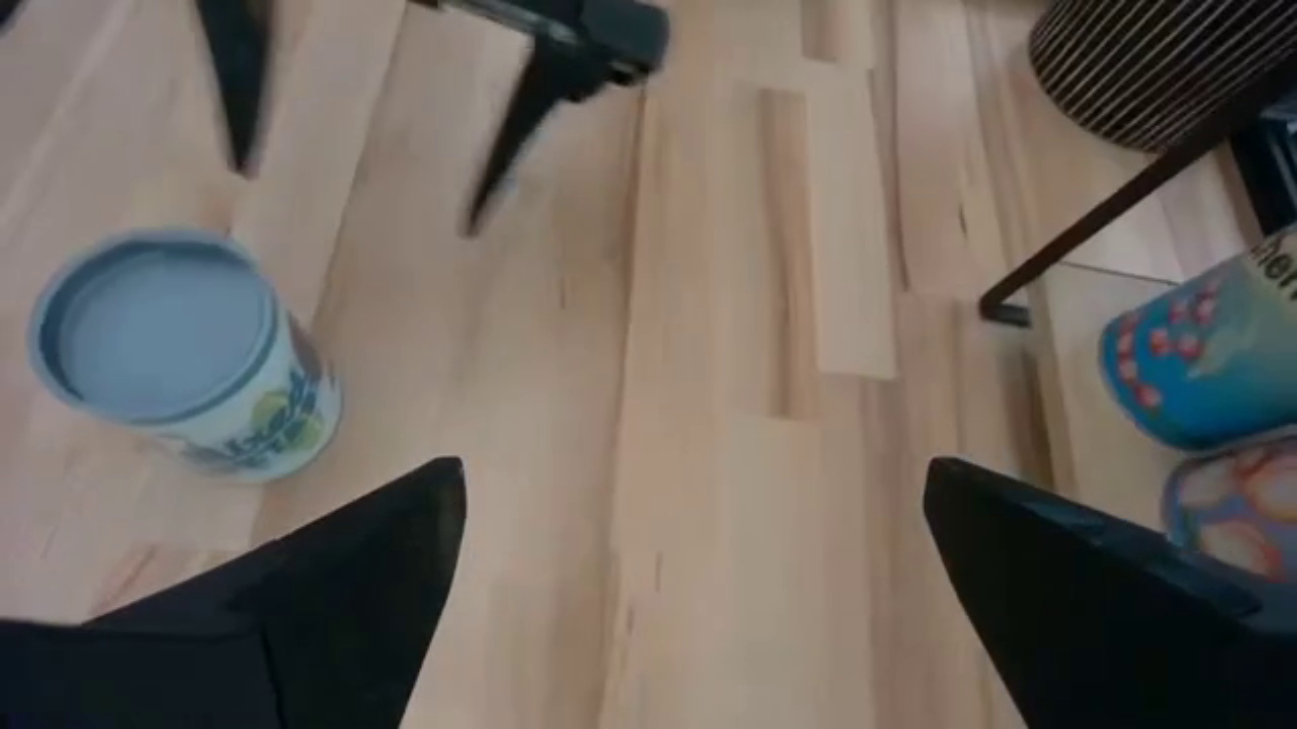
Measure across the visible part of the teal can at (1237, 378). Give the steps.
True size ≈ 6.3 cm
Edges: (1187, 281), (1265, 432)
Apparent size = √((1265 − 1187)² + (432 − 281)²) = 170 px
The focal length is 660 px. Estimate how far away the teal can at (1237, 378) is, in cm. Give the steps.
Depth = focal length × true size / apparent size = 660 × 6.3 / 170 = 24.5 cm
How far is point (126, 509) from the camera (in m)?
0.249
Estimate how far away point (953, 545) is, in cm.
9.9
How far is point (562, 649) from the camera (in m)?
0.257
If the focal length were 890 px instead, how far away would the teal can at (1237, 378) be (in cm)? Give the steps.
Depth = focal length × true size / apparent size = 890 × 6.3 / 170 = 33.0 cm
